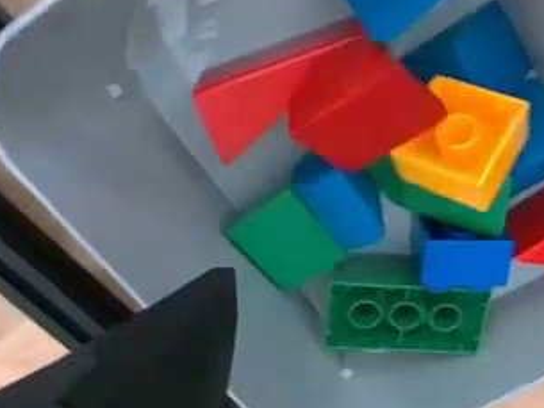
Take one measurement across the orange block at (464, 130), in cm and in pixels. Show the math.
Actual size ≈ 3.5 cm
Edge pixels: (438, 193), (483, 88)
Size in the image = √((483 - 438)² + (193 - 88)²) = 114 px
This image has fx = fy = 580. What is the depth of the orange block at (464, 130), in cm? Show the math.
Depth = focal length × actual size / size in the image = 580 × 3.5 / 114 = 17.8 cm
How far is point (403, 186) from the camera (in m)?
0.193
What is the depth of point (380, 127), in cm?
17.5
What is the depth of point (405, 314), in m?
0.224
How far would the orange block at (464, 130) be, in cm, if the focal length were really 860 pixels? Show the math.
Depth = focal length × actual size / size in the image = 860 × 3.5 / 114 = 26.4 cm
